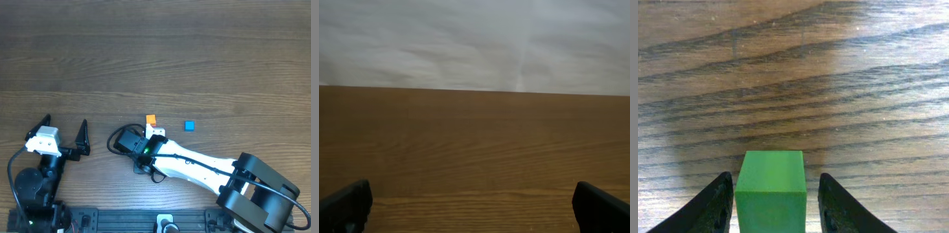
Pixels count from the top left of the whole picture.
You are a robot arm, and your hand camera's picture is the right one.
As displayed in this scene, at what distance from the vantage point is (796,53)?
0.265 ft

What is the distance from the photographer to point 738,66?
82mm

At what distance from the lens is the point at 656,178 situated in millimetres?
101

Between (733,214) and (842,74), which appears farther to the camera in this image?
(733,214)

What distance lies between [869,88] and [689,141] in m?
0.081

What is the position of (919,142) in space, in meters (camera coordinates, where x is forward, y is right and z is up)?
(0.098, 0.056, -0.012)

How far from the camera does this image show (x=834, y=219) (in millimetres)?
76

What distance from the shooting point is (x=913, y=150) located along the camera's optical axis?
9.9cm

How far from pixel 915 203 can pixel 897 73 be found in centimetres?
7.0

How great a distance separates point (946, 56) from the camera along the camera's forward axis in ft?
0.273

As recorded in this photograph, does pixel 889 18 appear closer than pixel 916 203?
Yes

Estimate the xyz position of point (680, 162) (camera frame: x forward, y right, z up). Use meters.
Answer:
(0.098, -0.055, -0.022)

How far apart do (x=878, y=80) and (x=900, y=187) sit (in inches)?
2.25

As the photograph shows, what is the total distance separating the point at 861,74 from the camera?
0.278 ft

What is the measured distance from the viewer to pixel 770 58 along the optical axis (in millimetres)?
81

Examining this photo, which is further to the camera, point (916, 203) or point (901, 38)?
point (916, 203)

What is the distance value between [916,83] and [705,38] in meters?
0.083
